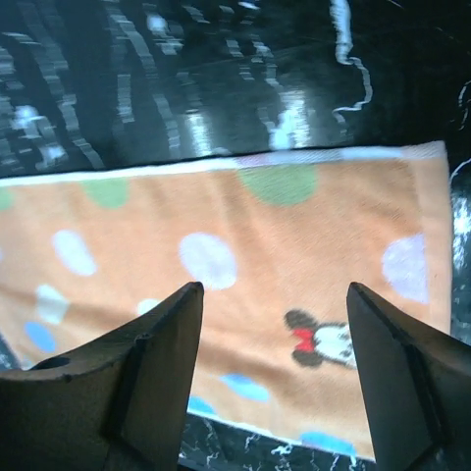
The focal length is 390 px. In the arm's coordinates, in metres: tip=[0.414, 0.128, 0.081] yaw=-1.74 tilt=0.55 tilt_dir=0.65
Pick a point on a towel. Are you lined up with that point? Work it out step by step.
Towel: at (69, 255)
Where the gripper would land: (327, 219)
Error right in the image ~ -0.222 m
Error up in the image ~ -0.074 m
Image right, in the arm's axes = (cos(yaw), sin(yaw)) = (cos(-1.74), sin(-1.74)) = (-0.168, -0.986)
Image up, in the arm's axes = (-sin(yaw), cos(yaw)) = (0.986, -0.168)
Move = error right * image right + error up * image up = -0.222 * (-0.168, -0.986) + (-0.074) * (0.986, -0.168) = (-0.036, 0.231) m
New position = tip + move = (0.414, 0.128) + (-0.036, 0.231) = (0.378, 0.359) m
Length of the move = sqrt((-0.036)**2 + 0.231**2) = 0.234 m
Lined up (within 0.02 m)? 0.234 >= 0.02, so no
